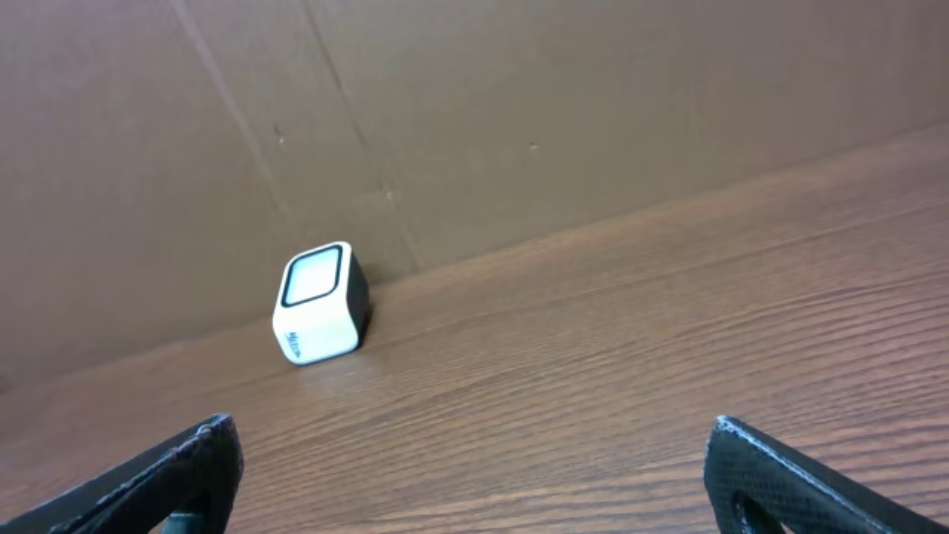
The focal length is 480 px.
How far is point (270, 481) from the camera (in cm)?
38.7
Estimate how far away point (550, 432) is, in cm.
33.5
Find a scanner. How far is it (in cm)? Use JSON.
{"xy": [319, 303], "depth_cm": 51.7}
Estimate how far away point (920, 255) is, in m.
0.365
